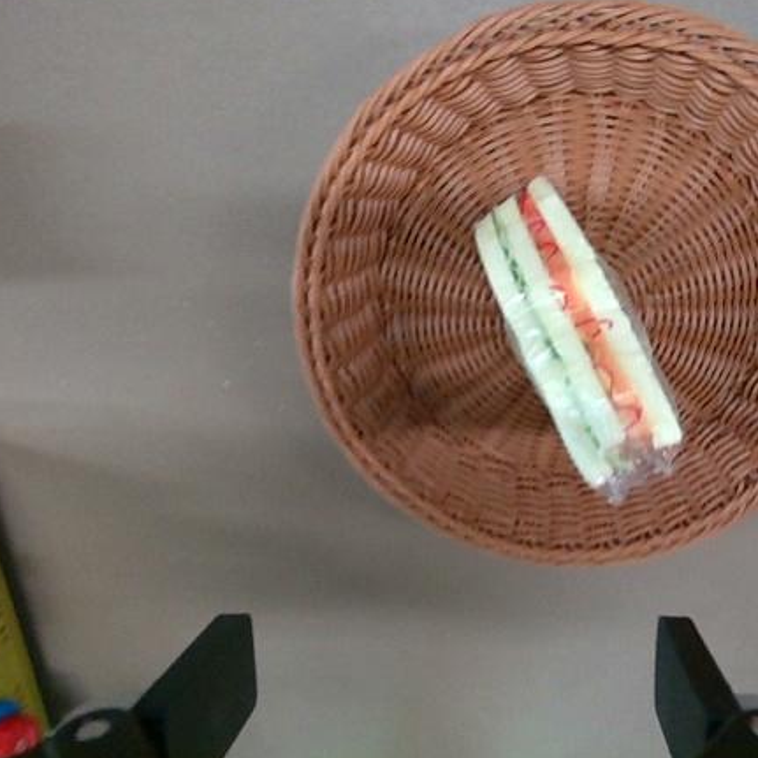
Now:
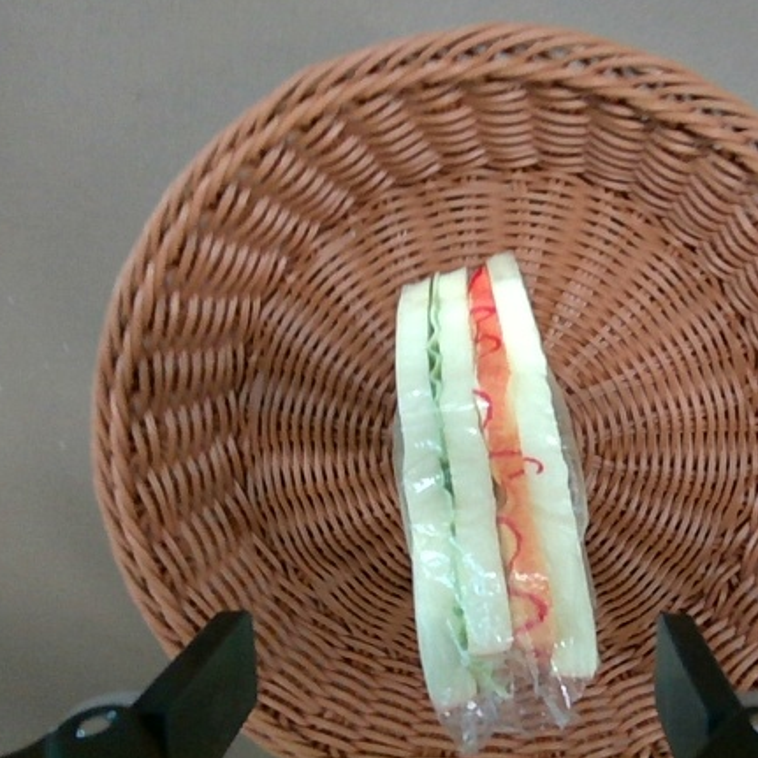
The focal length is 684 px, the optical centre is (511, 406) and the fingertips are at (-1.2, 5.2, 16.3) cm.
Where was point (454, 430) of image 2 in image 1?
[547, 317]
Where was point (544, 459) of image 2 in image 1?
[611, 318]
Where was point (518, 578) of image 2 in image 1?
[618, 398]
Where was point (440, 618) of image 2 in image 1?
[578, 436]
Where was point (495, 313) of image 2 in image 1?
[545, 225]
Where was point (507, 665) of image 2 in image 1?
[626, 450]
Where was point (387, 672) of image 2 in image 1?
[550, 486]
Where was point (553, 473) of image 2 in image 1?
[620, 326]
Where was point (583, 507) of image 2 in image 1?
[645, 340]
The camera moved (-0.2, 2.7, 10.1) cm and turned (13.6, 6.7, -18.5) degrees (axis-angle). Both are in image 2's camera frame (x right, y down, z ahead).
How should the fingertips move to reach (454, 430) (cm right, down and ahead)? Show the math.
Same point in image 1: (547, 317)
Lens distortion: small
With the camera's turn undone = (547, 317) rotated by (-13.6, -6.7, 18.5) degrees = (468, 481)
Disparity in y = 481 - 430 = 51 px
Pixels from centre = 481 - 406 = 75 px
Depth = (focal length * move down - pixels from centre * move ahead) / disparity = (684 * 2.7 - 75 * 10.1) / 51 = (1846.8 - 757.5) / 51 = 1089.3 / 51 = 21.4 cm
Right of the camera = (x - centre x) * depth / focal length = (454 - 511) * 21.4 / 684 = -1.8 cm
Down from the camera = (y - centre y) * depth / focal length = (430 - 406) * 21.4 / 684 = 0.8 cm
Offset = (right, down, depth) - fingertips = (-1.8, 0.8, 21.4) - (-1.2, 5.2, 16.3) = (-0.6, -4.4, 5.1) cm
Between the fingers? no
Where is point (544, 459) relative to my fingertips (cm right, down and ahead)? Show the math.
Same point in image 1: (611, 318)
Lens distortion: small
With the camera's turn undone = (611, 318) rotated by (-13.6, -6.7, 18.5) degrees = (528, 502)
Disparity in y = 502 - 459 = 43 px
Pixels from centre = 502 - 406 = 96 px
Depth = (focal length * move down - pixels from centre * move ahead) / disparity = (684 * 2.7 - 96 * 10.1) / 43 = (1846.8 - 969.6) / 43 = 877.2 / 43 = 20.4 cm
Right of the camera = (x - centre x) * depth / focal length = (544 - 511) * 20.4 / 684 = 1.0 cm
Down from the camera = (y - centre y) * depth / focal length = (459 - 406) * 20.4 / 684 = 1.6 cm
Offset = (right, down, depth) - fingertips = (1.0, 1.6, 20.4) - (-1.2, 5.2, 16.3) = (2.2, -3.6, 4.1) cm
Between the fingers? no
